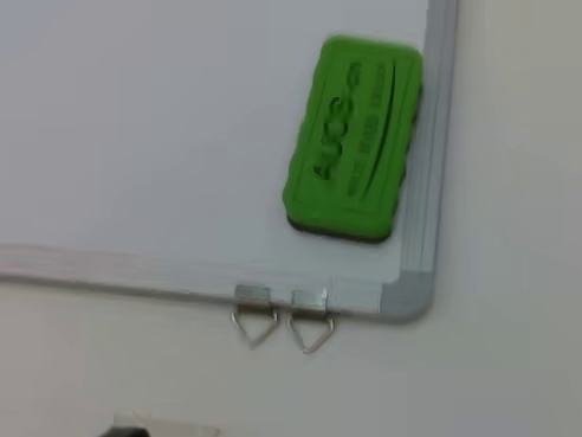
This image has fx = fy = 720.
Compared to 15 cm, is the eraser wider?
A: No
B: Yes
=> A
